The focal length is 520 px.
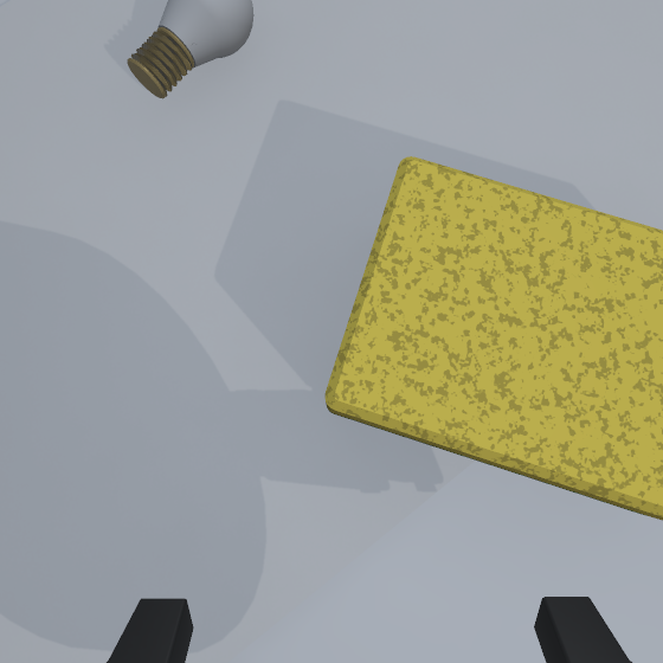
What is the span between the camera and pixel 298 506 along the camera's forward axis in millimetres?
142

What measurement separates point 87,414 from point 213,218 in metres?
0.068

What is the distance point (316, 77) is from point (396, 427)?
0.389 ft

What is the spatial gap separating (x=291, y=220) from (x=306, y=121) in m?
0.033

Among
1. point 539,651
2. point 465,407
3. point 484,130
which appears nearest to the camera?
point 465,407

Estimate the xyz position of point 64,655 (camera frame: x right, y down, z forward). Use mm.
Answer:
(-70, 85, 135)

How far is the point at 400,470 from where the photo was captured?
0.144 metres

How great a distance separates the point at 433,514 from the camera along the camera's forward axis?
144mm

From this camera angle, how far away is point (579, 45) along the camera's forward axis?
16.8 centimetres

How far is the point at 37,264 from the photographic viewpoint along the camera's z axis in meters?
0.154

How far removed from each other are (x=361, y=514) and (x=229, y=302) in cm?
7.1

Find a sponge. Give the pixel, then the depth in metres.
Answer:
(512,335), 0.110 metres

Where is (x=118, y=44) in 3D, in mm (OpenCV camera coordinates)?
(-69, -93, 168)

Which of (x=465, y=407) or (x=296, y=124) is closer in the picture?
(x=465, y=407)

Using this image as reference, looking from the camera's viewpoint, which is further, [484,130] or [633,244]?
[484,130]

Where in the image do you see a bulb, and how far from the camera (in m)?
[191, 40], 0.148 m

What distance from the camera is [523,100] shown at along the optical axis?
6.47 inches

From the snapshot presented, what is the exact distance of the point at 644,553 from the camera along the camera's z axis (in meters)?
0.143

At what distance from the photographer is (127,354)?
15.0 cm
